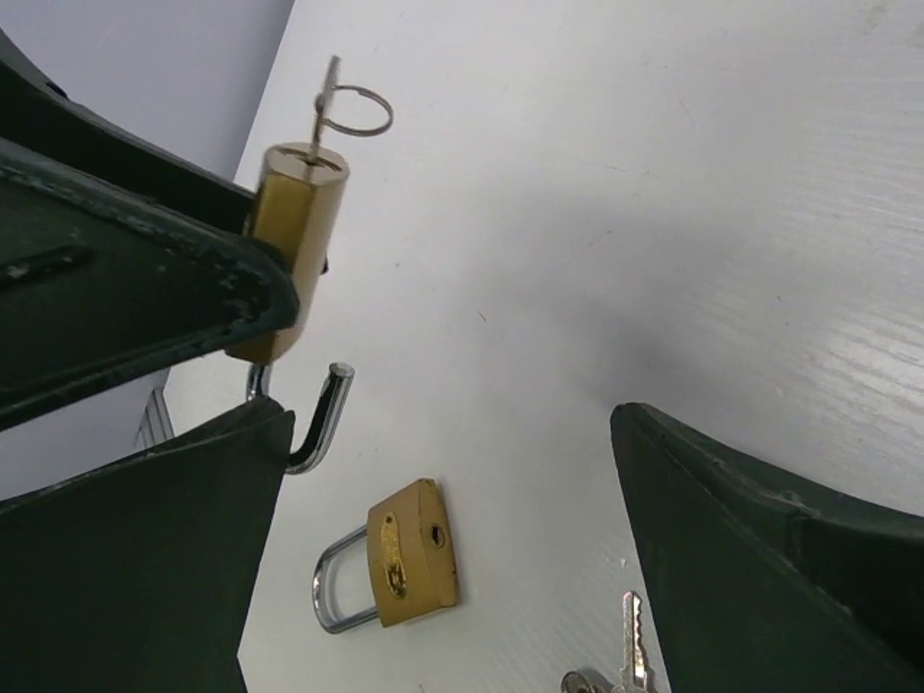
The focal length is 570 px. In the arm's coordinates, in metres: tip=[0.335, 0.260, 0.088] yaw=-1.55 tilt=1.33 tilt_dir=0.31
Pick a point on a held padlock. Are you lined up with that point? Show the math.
Held padlock: at (296, 238)
Going straight down, the gripper lands at: (448, 413)
Error right in the picture ≈ 0.019 m (as if seen from straight overhead; perspective puts the point's pixel left of the landing spot)
Error up in the picture ≈ 0.023 m
Picture right, in the arm's axes = (cos(yaw), sin(yaw)) = (cos(-1.55), sin(-1.55)) = (0.021, -1.000)
Picture up, in the arm's axes = (-sin(yaw), cos(yaw)) = (1.000, 0.021)
Move = error right × picture right + error up × picture up = 0.019 × (0.021, -1.000) + 0.023 × (1.000, 0.021) = (0.023, -0.019) m
New position = tip + move = (0.335, 0.260) + (0.023, -0.019) = (0.358, 0.241) m
Distance to move = √(0.023² + (-0.019)²) = 0.030 m
Lined up (within 0.02 m)? 0.030 ≥ 0.02, so no
